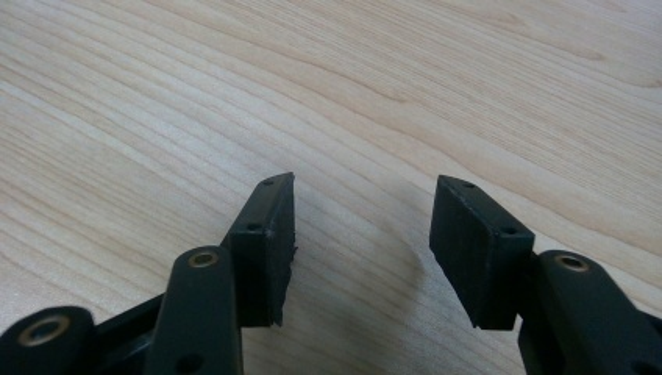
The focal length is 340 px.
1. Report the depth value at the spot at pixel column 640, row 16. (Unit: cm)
20.9 cm
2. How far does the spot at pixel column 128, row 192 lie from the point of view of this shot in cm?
10.7 cm
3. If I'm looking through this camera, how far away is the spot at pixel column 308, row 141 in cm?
12.7 cm
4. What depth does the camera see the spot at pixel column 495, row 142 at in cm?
14.2 cm
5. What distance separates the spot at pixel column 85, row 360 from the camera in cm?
4.8 cm
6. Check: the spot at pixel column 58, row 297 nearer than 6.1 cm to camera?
nope
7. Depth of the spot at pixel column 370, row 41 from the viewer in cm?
15.9 cm
